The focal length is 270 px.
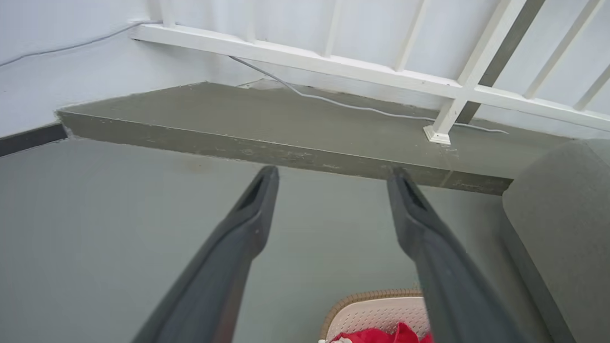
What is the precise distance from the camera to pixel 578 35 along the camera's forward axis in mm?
587

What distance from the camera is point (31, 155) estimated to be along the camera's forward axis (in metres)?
0.650

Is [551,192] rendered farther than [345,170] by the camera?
No

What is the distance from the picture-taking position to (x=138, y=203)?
1.985 ft

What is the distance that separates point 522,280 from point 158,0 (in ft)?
3.419

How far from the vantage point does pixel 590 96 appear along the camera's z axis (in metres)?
0.698

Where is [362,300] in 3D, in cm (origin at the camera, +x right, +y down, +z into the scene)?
(8.2, 18.5, 39.1)

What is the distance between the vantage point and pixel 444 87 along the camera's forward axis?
697 millimetres

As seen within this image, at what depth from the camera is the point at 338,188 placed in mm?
716

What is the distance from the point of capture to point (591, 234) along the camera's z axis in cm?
40.6

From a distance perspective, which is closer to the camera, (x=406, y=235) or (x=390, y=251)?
(x=406, y=235)

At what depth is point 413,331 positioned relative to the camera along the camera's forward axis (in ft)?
1.444

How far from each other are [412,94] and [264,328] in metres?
0.854

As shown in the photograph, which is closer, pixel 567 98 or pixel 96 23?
pixel 96 23

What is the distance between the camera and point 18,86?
1.876 feet

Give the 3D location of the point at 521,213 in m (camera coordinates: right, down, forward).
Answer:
(0.463, 0.091, 0.550)

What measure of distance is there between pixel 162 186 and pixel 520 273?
0.850 metres

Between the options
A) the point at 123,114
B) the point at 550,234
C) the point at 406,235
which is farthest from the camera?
the point at 123,114

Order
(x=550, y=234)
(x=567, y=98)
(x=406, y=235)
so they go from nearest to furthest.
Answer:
1. (x=406, y=235)
2. (x=550, y=234)
3. (x=567, y=98)

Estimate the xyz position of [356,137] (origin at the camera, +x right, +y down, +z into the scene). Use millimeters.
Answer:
(147, -99, 767)

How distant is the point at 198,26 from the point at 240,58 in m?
0.167

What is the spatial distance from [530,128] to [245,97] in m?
1.080

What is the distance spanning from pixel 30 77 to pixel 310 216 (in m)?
0.674
